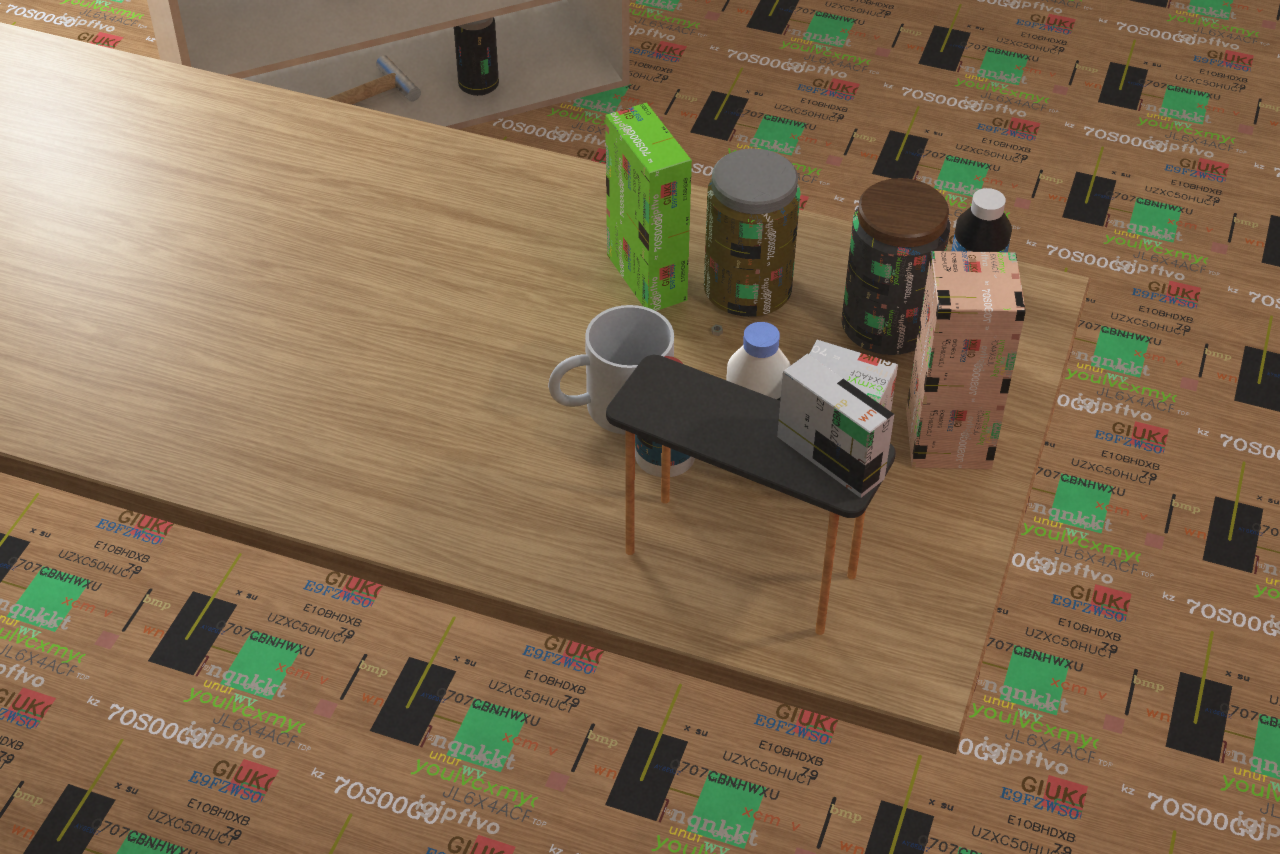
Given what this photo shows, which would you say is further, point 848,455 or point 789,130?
point 789,130

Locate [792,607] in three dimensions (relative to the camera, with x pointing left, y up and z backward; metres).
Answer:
(-0.126, -0.149, -1.566)

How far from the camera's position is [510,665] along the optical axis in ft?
8.12

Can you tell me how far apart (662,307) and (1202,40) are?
196.5 centimetres

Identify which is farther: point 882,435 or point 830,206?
point 830,206

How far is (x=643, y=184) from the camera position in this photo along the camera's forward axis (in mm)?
1694

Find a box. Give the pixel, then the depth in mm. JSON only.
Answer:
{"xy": [964, 358], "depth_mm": 1566}

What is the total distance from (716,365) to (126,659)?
3.605 ft

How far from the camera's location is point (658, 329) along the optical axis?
66.40 inches

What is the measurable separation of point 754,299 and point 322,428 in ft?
1.37

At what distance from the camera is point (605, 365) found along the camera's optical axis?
1.64 m

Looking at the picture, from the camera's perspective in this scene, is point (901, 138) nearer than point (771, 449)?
No

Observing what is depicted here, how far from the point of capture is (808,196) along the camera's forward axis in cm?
310.6

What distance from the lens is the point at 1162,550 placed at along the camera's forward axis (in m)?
2.61

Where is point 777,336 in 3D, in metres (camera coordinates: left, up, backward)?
(-0.115, 0.076, -1.588)

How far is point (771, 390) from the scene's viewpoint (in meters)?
1.60

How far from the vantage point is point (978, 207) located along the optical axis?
1739 mm

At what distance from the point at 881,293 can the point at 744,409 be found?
0.28 meters
